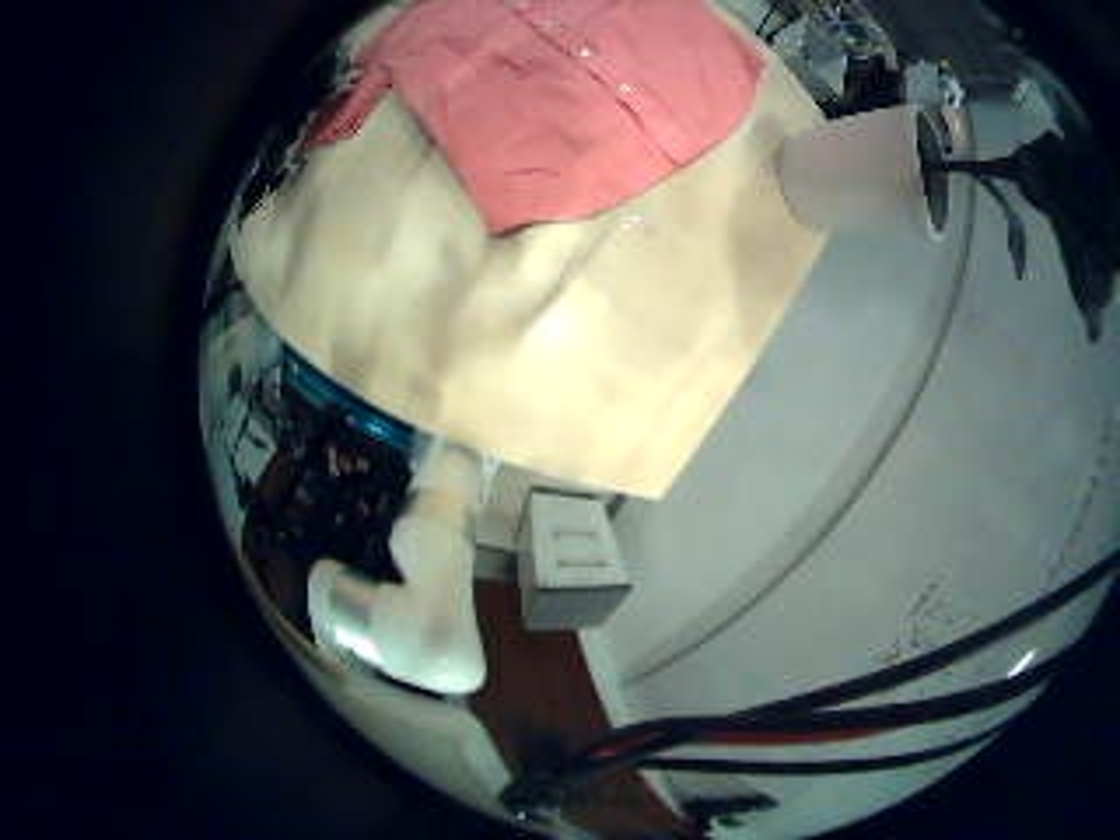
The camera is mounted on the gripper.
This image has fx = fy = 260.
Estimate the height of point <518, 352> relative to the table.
0.0 cm

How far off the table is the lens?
31.0 cm

